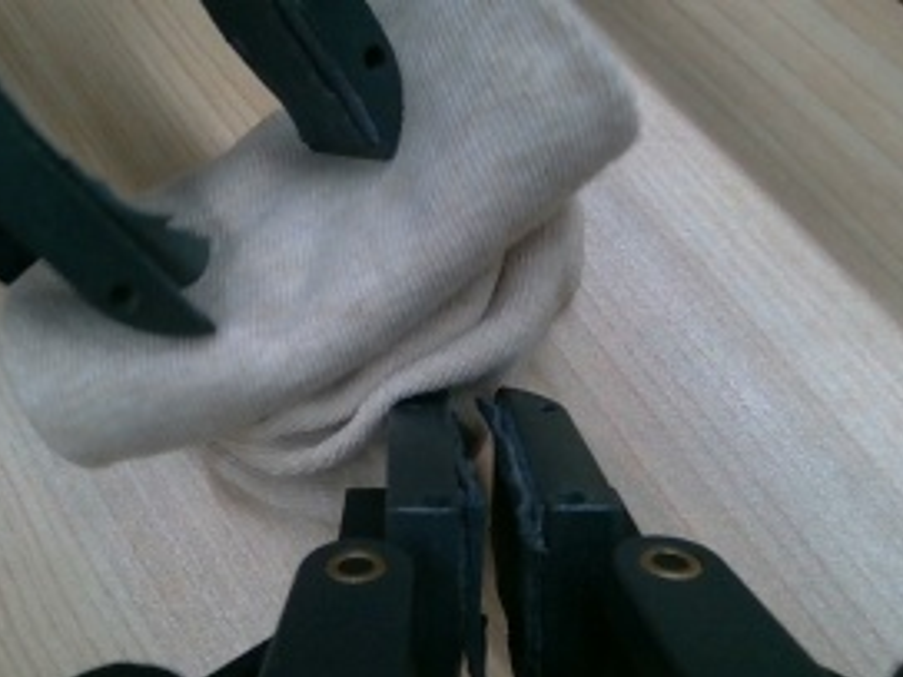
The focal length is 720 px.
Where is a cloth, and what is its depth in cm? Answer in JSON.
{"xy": [390, 280], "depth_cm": 8.6}
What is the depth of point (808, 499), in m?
0.111
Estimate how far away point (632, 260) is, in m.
0.123
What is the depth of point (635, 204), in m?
0.125
